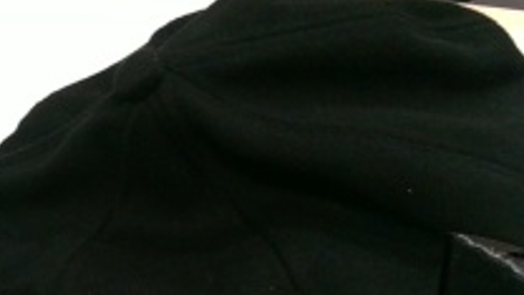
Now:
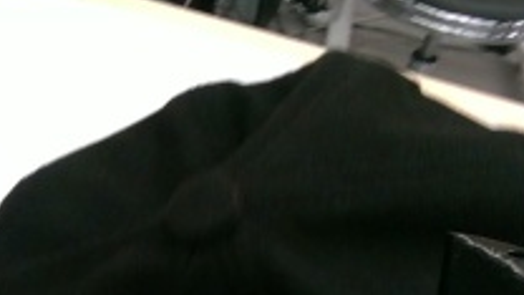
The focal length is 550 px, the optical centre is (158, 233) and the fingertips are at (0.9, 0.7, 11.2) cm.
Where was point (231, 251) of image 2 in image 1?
[158, 99]
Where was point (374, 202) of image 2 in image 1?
[266, 54]
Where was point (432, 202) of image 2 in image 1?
[317, 48]
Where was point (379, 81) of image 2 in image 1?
out of view
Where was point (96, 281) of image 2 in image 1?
[73, 143]
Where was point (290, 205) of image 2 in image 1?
[202, 63]
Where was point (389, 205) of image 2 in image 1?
[279, 54]
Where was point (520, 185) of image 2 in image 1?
[392, 29]
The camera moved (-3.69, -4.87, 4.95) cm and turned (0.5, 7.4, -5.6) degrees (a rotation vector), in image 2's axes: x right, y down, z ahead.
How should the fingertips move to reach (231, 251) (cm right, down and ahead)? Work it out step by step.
Same point in image 1: (158, 99)
Lens distortion: small
With the camera's turn undone = (158, 99) rotated by (-0.5, -7.4, 5.6) degrees = (100, 100)
Disparity in y = 100 - 251 = -151 px
Pixels from centre = 100 - 233 = -133 px
Depth = (focal length * move down - pixels from centre * move ahead) / disparity = (550 * (-4.87) - (-133) * 4.95) / (-151) = (-2678.5 - (-658.35)) / (-151) = -2020.15 / (-151) = 13.4 cm
Right of the camera = (x - centre x) * depth / focal length = (231 - 158) * 13.4 / 550 = 1.8 cm
Down from the camera = (y - centre y) * depth / focal length = (251 - 233) * 13.4 / 550 = 0.4 cm
From the fingertips = (right, down, depth) - fingertips = (1.8, 0.4, 13.4) - (0.9, 0.7, 11.2) = (0.9, -0.3, 2.2) cm
Would the fingertips close on that exact spot? no
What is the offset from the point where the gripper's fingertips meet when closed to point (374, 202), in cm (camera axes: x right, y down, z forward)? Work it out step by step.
Same point in image 1: (266, 54)
Lens distortion: small
With the camera's turn undone = (266, 54) rotated by (-0.5, -7.4, 5.6) degrees = (210, 70)
Disparity in x = 210 - 374 = -164 px
Pixels from centre = 210 - 158 = 52 px
Depth = (focal length * move right - pixels from centre * move ahead) / disparity = (550 * (-3.69) - 52 * 4.95) / (-164) = (-2029.5 - 257.4) / (-164) = -2286.9 / (-164) = 13.9 cm
Right of the camera = (x - centre x) * depth / focal length = (374 - 158) * 13.9 / 550 = 5.5 cm
Down from the camera = (y - centre y) * depth / focal length = (202 - 233) * 13.9 / 550 = -0.8 cm
From the fingertips = (right, down, depth) - fingertips = (5.5, -0.8, 13.9) - (0.9, 0.7, 11.2) = (4.6, -1.5, 2.7) cm
Would the fingertips close on that exact spot? no
